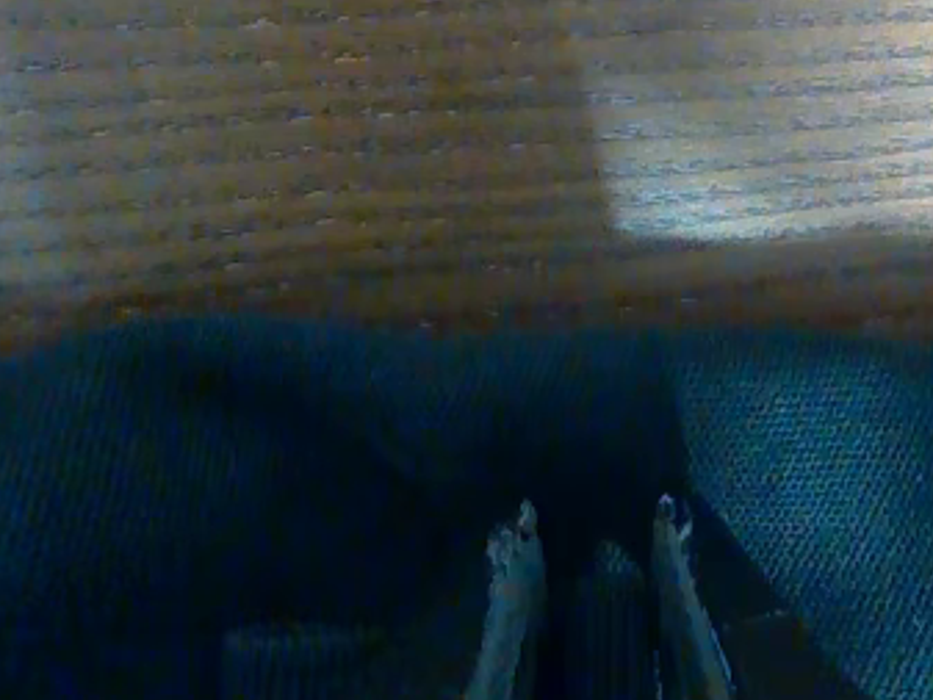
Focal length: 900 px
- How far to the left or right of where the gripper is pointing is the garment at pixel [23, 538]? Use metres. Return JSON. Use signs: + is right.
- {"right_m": -0.052}
